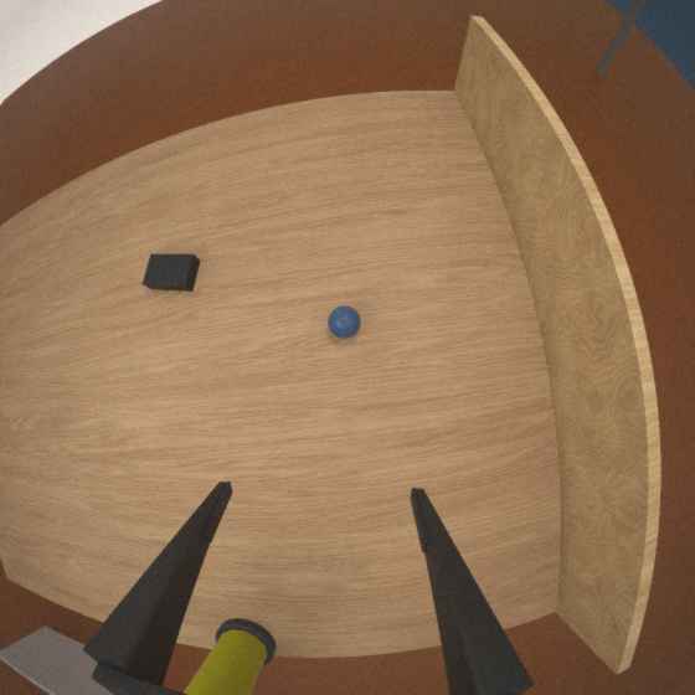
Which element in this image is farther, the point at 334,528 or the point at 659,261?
the point at 659,261

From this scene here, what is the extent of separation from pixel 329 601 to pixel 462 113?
31.41 inches

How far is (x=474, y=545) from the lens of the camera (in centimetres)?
36.7

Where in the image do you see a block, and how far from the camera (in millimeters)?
(171, 272), 427 millimeters

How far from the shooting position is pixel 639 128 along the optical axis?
1362mm

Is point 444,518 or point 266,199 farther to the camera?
point 266,199

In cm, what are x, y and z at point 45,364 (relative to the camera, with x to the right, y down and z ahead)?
(-55.2, 3.1, 44.5)

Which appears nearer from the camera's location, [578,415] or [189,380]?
[578,415]

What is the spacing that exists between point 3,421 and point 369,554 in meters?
0.758

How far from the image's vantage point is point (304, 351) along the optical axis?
0.422m

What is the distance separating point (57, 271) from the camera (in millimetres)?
476

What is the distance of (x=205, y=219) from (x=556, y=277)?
0.502m

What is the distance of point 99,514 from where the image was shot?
0.396 metres

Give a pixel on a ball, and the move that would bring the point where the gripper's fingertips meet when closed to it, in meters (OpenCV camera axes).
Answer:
(344,322), offset (0.008, -0.087, 0.259)

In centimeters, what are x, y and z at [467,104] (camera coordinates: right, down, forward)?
(21.4, -43.4, 47.1)

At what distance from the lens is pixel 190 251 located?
457 mm

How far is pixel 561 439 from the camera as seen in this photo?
1.248ft

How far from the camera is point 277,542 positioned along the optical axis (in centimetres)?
38.2

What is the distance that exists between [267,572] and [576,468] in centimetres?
42.5
